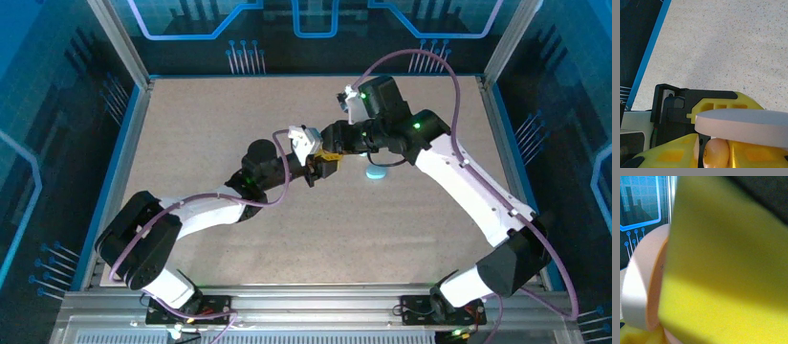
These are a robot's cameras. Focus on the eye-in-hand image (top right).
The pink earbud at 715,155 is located 1.1 cm from the end effector's fingertips.
